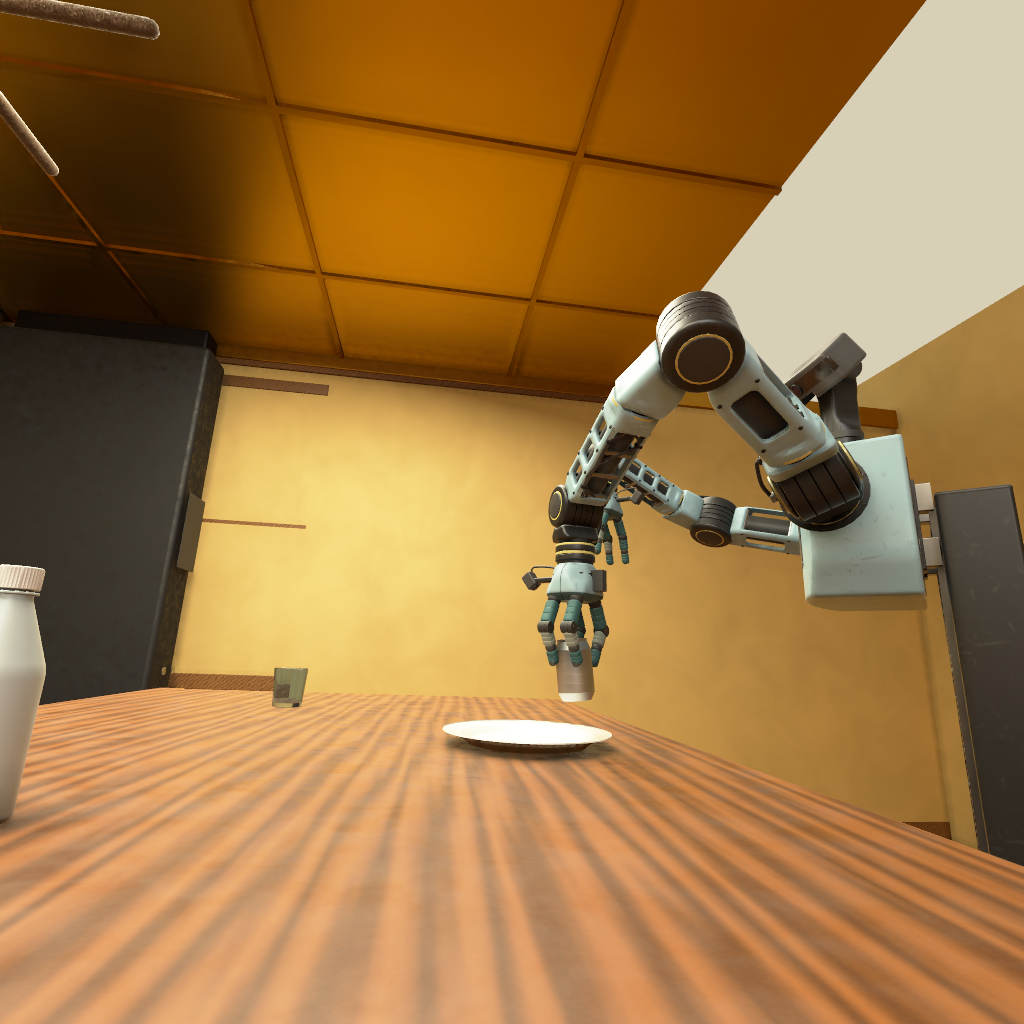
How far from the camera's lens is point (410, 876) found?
314 mm

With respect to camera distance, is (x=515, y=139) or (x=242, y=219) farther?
(x=242, y=219)

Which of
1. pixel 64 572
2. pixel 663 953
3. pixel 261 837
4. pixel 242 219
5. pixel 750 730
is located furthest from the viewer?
pixel 750 730

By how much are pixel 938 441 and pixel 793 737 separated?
2456 millimetres

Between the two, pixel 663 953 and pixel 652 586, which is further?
pixel 652 586

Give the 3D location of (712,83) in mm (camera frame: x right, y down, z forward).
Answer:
(716, -1529, 2006)

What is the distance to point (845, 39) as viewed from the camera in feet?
6.06

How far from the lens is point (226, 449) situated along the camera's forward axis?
374.3cm

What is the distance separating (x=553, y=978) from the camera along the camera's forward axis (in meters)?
0.22

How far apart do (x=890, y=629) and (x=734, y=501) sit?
4.882 feet

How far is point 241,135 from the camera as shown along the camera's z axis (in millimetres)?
2284

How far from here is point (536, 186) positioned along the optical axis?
2477 mm

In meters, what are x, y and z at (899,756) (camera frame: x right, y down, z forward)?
(2.731, 1.723, 3.961)

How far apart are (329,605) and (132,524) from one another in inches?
47.32

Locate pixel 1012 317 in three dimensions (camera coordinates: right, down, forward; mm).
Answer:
(3322, -1291, 3730)

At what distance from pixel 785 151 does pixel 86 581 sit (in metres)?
4.02

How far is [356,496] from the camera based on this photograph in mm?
3802

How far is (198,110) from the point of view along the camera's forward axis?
2.18 metres

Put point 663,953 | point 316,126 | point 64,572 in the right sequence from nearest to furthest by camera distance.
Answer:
point 663,953 < point 316,126 < point 64,572

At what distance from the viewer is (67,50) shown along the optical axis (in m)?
1.98

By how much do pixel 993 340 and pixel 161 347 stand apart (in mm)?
5494

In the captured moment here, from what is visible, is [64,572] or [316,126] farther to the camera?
[64,572]

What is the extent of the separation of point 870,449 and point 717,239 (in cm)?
235.2
